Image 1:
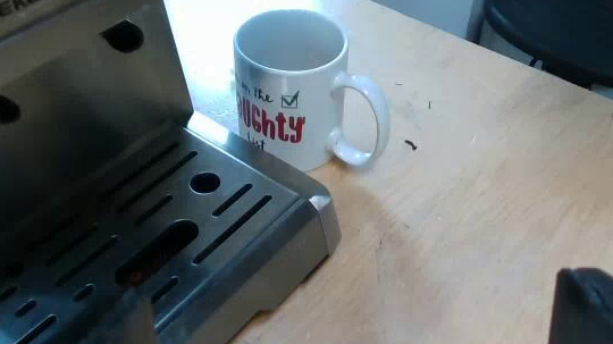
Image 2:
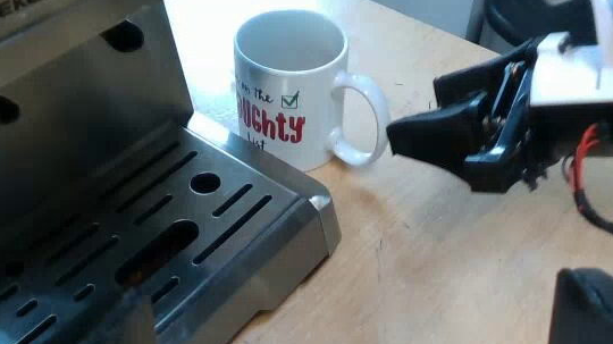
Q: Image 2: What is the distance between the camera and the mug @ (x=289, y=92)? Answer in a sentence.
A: Its depth is about 46.2 centimeters.
